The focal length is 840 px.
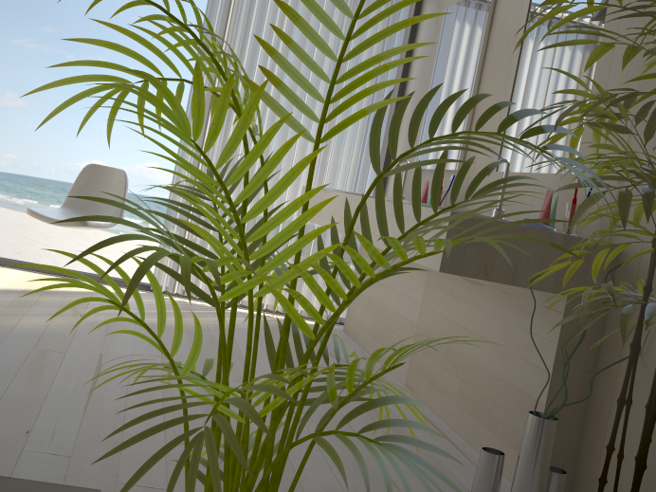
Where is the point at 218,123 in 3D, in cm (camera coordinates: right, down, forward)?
(-13, -14, 97)

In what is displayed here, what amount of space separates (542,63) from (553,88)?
0.17 metres

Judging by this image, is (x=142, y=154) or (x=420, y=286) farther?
(x=142, y=154)

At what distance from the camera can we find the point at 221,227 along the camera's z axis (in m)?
1.13

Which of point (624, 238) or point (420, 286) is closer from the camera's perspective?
point (624, 238)

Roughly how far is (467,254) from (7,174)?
13200 millimetres

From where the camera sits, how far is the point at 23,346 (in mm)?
3002

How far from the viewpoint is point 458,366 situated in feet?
10.5

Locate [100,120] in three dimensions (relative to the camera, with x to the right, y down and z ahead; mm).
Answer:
(-4029, -2207, 14509)

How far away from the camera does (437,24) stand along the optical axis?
463cm

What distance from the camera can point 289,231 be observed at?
109 cm

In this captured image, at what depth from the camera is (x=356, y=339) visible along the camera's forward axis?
4.58 metres

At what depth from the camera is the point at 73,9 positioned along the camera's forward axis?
1416 centimetres

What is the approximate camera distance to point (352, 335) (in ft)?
15.4

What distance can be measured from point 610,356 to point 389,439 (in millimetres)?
1533

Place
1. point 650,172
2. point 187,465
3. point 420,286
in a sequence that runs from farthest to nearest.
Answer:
point 420,286 > point 650,172 > point 187,465

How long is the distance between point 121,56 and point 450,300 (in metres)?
12.4

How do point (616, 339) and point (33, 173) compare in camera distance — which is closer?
point (616, 339)

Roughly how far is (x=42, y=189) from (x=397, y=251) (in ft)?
47.1

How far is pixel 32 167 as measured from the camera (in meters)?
14.3

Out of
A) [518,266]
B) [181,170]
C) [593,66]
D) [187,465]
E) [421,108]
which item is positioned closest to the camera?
[187,465]

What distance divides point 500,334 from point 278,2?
6.90 ft

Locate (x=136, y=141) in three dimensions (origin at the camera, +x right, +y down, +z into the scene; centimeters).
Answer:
(-342, -185, 1468)
